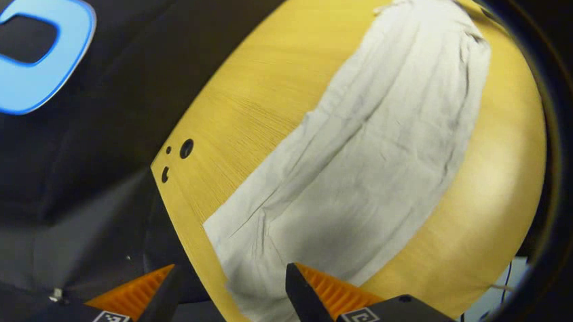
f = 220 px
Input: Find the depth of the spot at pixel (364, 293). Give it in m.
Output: 0.097 m.
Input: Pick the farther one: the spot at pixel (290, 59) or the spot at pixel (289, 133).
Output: The spot at pixel (290, 59).
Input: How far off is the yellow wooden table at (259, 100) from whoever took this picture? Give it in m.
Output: 0.383 m.
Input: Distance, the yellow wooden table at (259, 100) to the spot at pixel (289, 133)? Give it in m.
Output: 0.118 m.
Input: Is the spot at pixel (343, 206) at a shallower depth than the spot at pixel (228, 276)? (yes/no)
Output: Yes.
